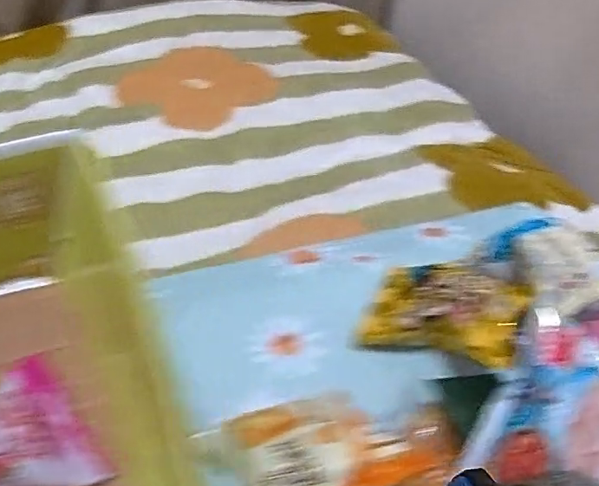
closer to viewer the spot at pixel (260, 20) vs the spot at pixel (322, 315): The spot at pixel (322, 315)
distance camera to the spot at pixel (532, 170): 80.9 cm
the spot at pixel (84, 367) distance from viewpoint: 32.0 cm
